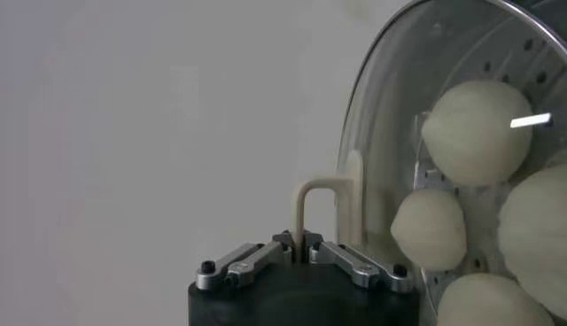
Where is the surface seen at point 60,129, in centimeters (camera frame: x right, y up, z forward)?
(-41.0, 7.0, 53.3)

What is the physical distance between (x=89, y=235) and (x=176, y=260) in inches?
6.59

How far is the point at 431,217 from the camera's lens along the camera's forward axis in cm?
26.8

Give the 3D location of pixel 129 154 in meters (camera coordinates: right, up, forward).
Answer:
(-0.283, 0.024, 0.535)

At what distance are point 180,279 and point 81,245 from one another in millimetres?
190

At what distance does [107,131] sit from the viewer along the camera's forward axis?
1.752ft

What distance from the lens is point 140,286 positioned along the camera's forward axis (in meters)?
0.53

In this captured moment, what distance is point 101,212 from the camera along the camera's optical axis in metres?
0.53

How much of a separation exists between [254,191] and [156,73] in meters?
0.28

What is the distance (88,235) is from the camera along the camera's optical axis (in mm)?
528

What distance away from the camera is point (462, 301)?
22.7 cm

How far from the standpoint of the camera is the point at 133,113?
0.54m

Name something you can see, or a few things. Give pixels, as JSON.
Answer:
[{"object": "cover", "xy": [390, 106]}]

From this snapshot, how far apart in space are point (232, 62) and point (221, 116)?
0.10 meters

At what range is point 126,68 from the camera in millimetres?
535
